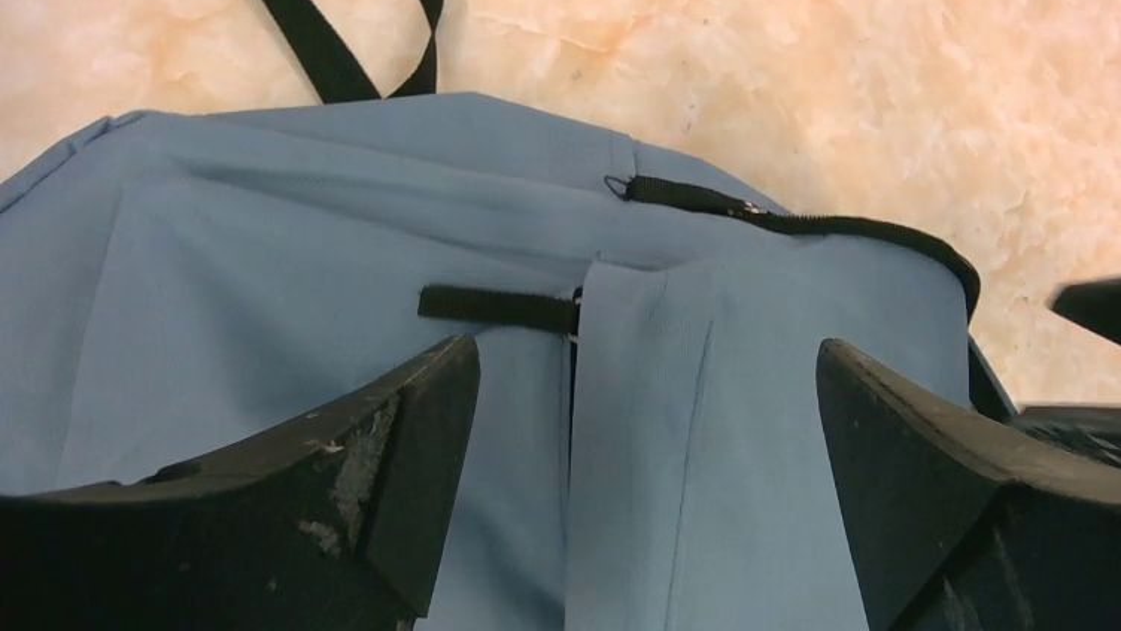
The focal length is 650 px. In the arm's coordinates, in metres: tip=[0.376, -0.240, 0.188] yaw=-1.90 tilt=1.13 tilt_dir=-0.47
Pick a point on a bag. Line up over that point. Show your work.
Bag: pixel (252, 251)
Spot straight below the gripper: (589, 377)
Offset right in the image ≈ -0.105 m
Offset up in the image ≈ 0.037 m
Image right, in the arm's axes = (cos(yaw), sin(yaw)) = (cos(-1.90), sin(-1.90)) = (-0.323, -0.946)
Image up, in the arm's axes = (-sin(yaw), cos(yaw)) = (0.946, -0.323)
Move = offset right × image right + offset up × image up = -0.105 × (-0.323, -0.946) + 0.037 × (0.946, -0.323) = (0.069, 0.087) m
Target = tip + move = (0.376, -0.240) + (0.069, 0.087) = (0.445, -0.153) m
Distance to move = √(0.069² + 0.087²) = 0.111 m
Already lined up (within 0.02 m)? 0.111 ≥ 0.02, so no
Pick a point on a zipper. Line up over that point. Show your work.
Zipper: pixel (647, 190)
Spot straight below the gripper: (589, 377)
Offset right in the image ≈ 0.022 m
Offset up in the image ≈ 0.069 m
Image right, in the arm's axes = (cos(yaw), sin(yaw)) = (cos(-1.90), sin(-1.90)) = (-0.323, -0.946)
Image up, in the arm's axes = (-sin(yaw), cos(yaw)) = (0.946, -0.323)
Move = offset right × image right + offset up × image up = 0.022 × (-0.323, -0.946) + 0.069 × (0.946, -0.323) = (0.058, -0.043) m
Target = tip + move = (0.376, -0.240) + (0.058, -0.043) = (0.434, -0.283) m
Distance to move = √(0.058² + (-0.043)²) = 0.072 m
Already lined up (within 0.02 m)? 0.072 ≥ 0.02, so no
